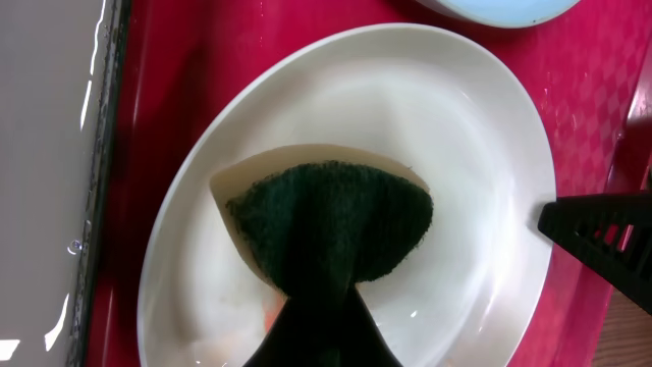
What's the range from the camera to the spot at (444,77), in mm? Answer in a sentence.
The z-distance from the camera to the spot at (444,77) is 138 millimetres.
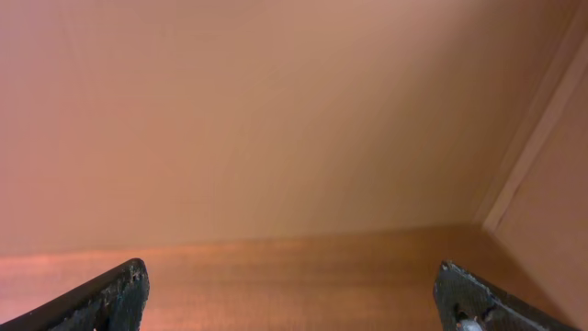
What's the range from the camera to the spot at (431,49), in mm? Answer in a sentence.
The z-distance from the camera to the spot at (431,49) is 453 millimetres.
